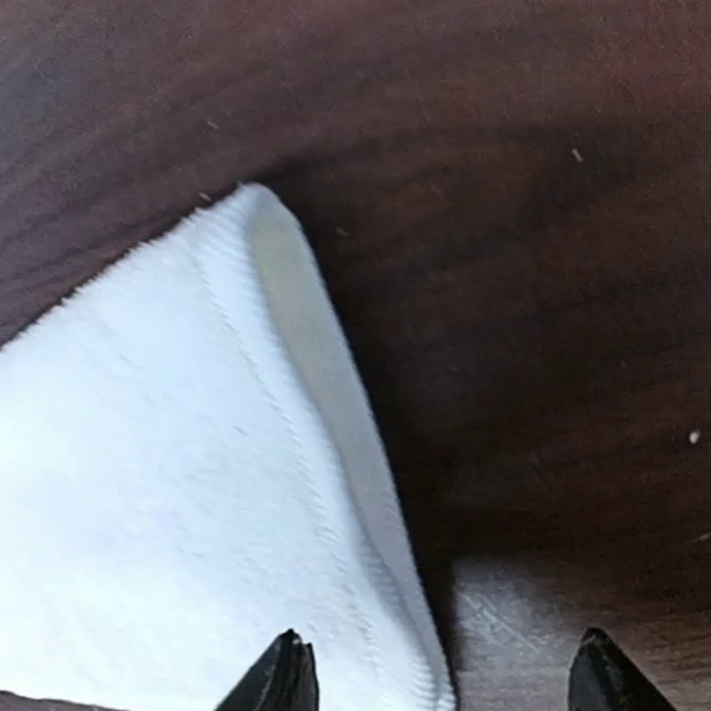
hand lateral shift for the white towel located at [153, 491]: 6.8 centimeters left
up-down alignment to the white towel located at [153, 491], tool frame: 0.7 centimeters up
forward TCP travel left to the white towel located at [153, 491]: 3.8 centimeters
